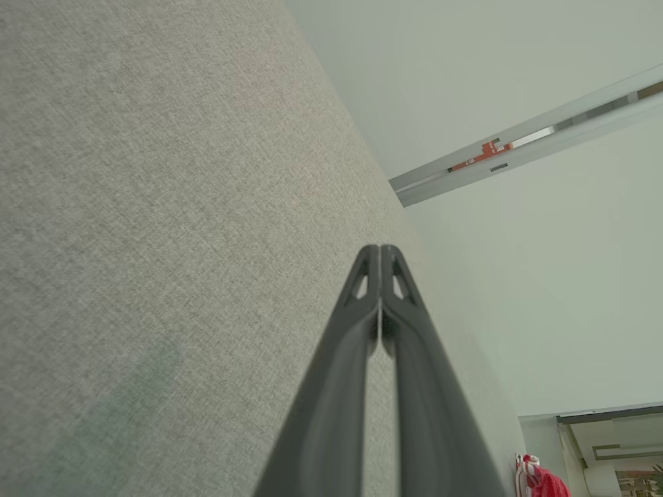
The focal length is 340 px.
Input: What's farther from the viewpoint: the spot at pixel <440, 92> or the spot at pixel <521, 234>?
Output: The spot at pixel <521, 234>.
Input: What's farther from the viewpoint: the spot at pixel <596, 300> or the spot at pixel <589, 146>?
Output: The spot at pixel <596, 300>.
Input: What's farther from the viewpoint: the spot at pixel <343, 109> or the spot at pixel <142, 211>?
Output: The spot at pixel <343, 109>.
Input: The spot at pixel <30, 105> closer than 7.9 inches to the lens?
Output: Yes.
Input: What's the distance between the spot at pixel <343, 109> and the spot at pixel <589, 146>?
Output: 20.5 inches.
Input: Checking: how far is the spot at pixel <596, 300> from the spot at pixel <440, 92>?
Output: 25.6 inches.
